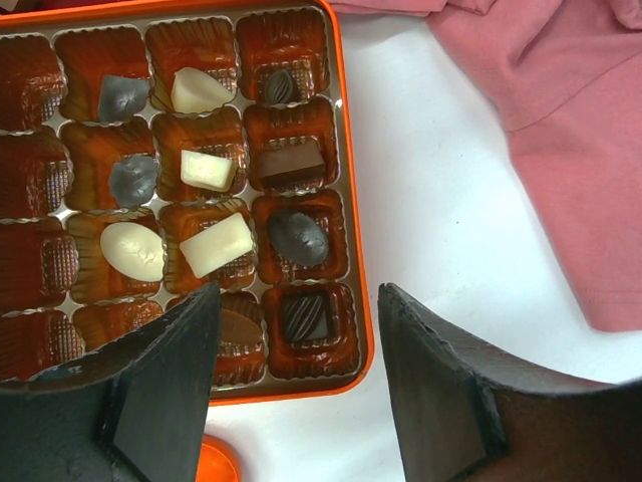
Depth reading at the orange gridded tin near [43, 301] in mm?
213 mm
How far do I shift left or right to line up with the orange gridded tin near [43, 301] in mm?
Left by 126 mm
